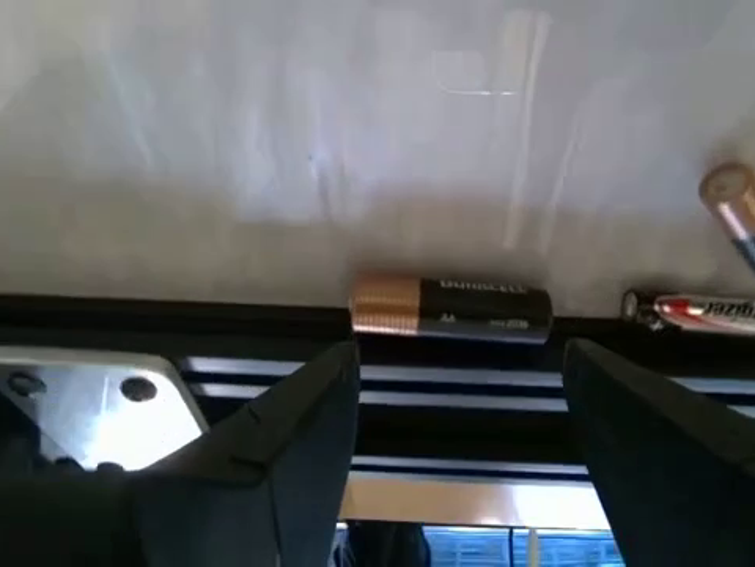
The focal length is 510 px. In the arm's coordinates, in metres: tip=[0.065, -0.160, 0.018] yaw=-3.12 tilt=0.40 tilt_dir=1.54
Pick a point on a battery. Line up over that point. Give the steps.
Battery: at (400, 306)
Spot straight below the gripper: (459, 316)
Error right in the image ≈ -0.014 m
Error up in the image ≈ 0.001 m
Image right, in the arm's axes = (cos(yaw), sin(yaw)) = (cos(-3.12), sin(-3.12)) = (-1.000, -0.022)
Image up, in the arm's axes = (-sin(yaw), cos(yaw)) = (0.022, -1.000)
Move = error right * image right + error up * image up = -0.014 * (-1.000, -0.022) + 0.001 * (0.022, -1.000) = (0.014, -0.001) m
New position = tip + move = (0.065, -0.160) + (0.014, -0.001) = (0.079, -0.161) m
Distance to move = sqrt(0.014^2 + (-0.001)^2) = 0.014 m
Lined up to begin with (within 0.02 m)? 0.014 < 0.02, so yes
